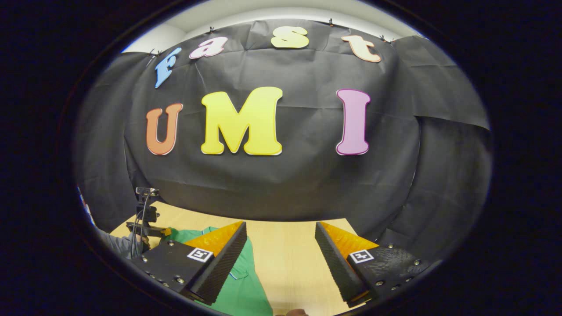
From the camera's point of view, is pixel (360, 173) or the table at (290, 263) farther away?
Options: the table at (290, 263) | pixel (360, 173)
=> pixel (360, 173)
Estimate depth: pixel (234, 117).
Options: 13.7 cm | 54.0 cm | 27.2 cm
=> 54.0 cm
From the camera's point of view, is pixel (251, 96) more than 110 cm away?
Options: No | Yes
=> No
